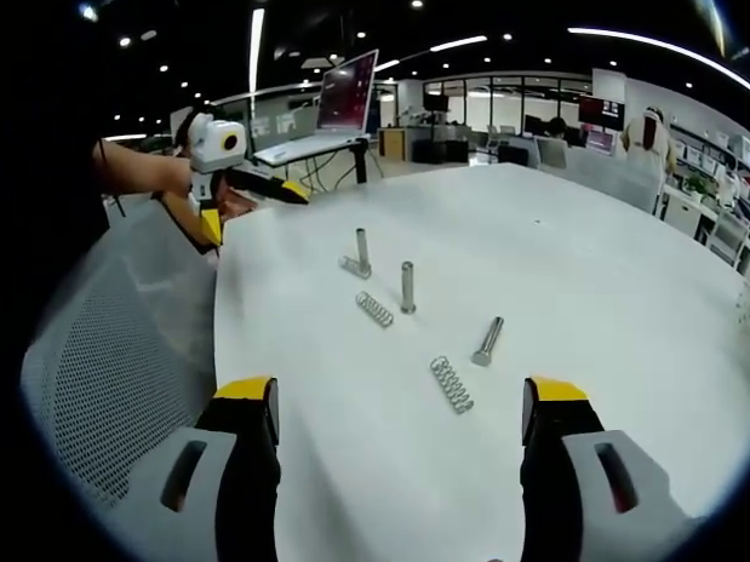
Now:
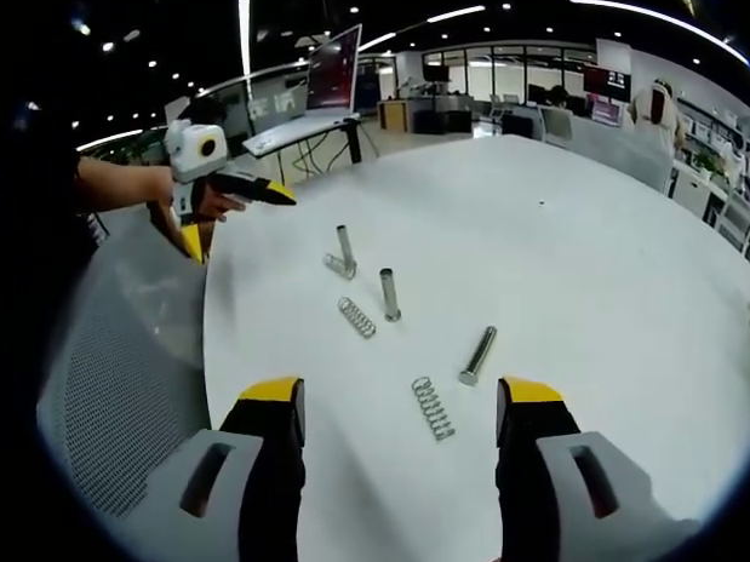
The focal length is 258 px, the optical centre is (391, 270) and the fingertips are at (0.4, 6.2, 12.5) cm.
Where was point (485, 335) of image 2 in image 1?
[494, 323]
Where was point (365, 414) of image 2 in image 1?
[385, 392]
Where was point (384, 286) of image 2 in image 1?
[404, 278]
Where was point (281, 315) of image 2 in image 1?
[298, 308]
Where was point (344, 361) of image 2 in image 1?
[363, 347]
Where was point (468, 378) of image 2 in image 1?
[482, 358]
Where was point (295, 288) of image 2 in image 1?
[310, 286]
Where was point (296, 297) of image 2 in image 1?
[312, 292]
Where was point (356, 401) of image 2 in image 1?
[377, 381]
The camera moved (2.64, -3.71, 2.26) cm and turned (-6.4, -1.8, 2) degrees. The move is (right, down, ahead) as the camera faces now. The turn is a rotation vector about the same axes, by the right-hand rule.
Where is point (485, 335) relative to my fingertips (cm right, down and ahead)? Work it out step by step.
In image 1: (494, 323)
Lens distortion: small
Corrected for the turn = (494, 323) rotated by (6.4, 1.8, -2) degrees = (503, 290)
Disparity in y = 290 - 335 = -45 px
Pixels from centre = 290 - 270 = 20 px
Depth = (focal length × move down - pixels from centre × move ahead) / disparity = (258 × (-3.71) - 20 × 2.26) / (-45) = (-957.18 - 45.2) / (-45) = -1002.38 / (-45) = 22.3 cm
Right of the camera ≈ 8.7 cm
Down from the camera ≈ 6.0 cm
Offset = (right, down, depth) - fingertips = (8.7, 6.0, 22.3) - (0.4, 6.2, 12.5) = (8.3, -0.2, 9.8) cm
Would closing now pinch that exact spot? no
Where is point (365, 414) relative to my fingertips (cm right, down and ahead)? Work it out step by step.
In image 1: (385, 392)
Lens distortion: too large to triangulate
Depth ≈ 18.4 cm
Right of the camera ≈ -2.1 cm
Down from the camera ≈ 11.6 cm
Offset = (right, down, depth) - fingertips = (-2.1, 11.6, 18.4) - (0.4, 6.2, 12.5) = (-2.5, 5.4, 5.9) cm
Would closing now pinch that exact spot? no
